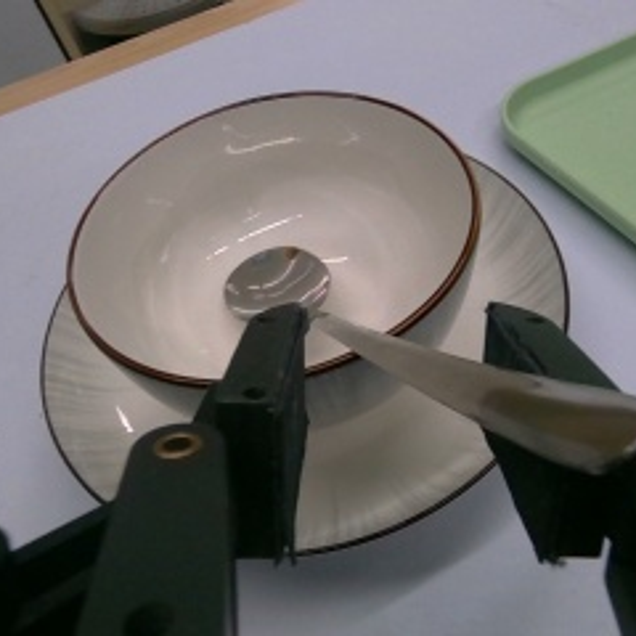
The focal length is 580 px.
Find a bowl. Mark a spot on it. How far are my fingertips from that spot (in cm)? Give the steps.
Where the fingertips would meet: at (386, 356), depth ≈ 11.4 cm
Bowl: at (321, 173), depth ≈ 19.8 cm
Forward = object depth - fingertip depth = 19.8 - 11.4 = 8.4 cm
Right of the fingertips ≈ -1.5 cm
Down from the fingertips ≈ -5.7 cm
Straight-line distance = sqrt(forward^2 + right^2 + down^2) = sqrt(8.4^2 + (-1.5)^2 + (-5.7)^2) = 10.3 cm
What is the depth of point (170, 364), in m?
0.176
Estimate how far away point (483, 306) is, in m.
0.205
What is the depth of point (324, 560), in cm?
17.0
